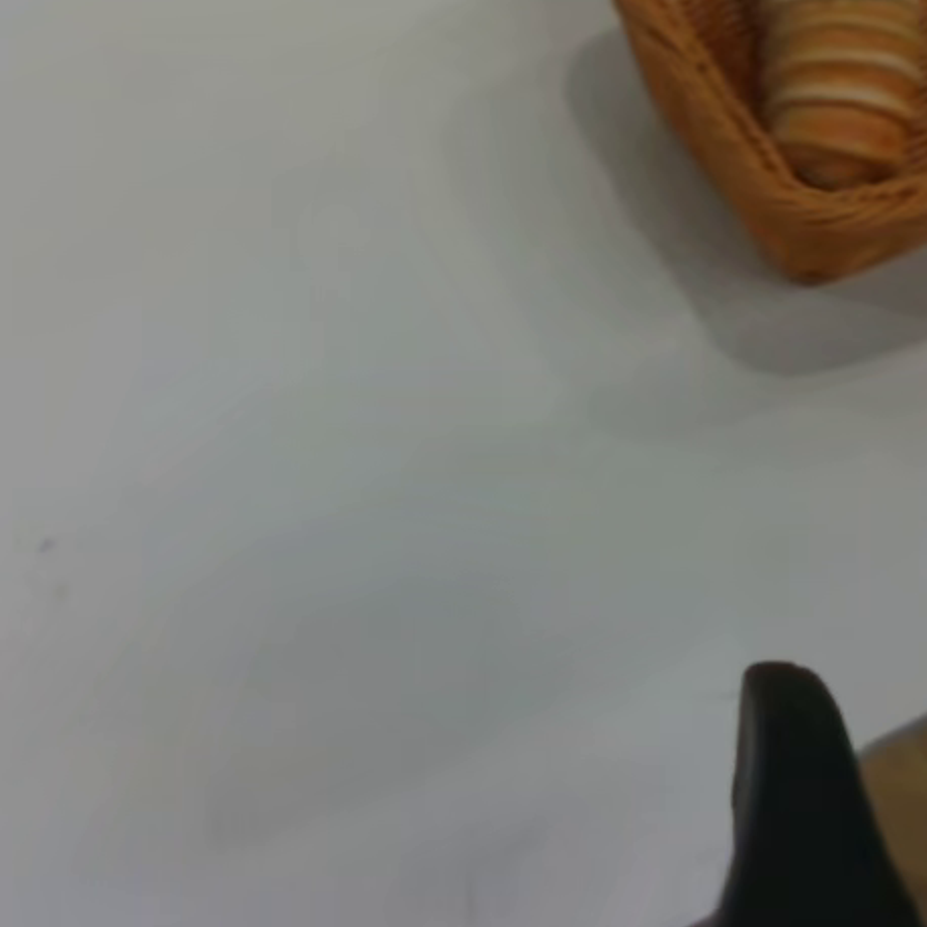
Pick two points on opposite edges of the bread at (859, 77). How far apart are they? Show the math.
Actual size ≈ 6.3 cm
Edge pixels: (762, 77), (921, 77)
Apparent size = 921 - 762 = 159 px
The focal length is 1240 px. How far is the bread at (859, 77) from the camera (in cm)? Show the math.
Depth = focal length * actual size / apparent size = 1240 * 6.3 / 159 = 49.1 cm
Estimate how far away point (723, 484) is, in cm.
47.0
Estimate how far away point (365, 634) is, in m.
0.447
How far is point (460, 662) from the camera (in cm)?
44.1
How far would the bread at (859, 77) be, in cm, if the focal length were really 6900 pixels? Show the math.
Depth = focal length * actual size / apparent size = 6900 * 6.3 / 159 = 273.4 cm
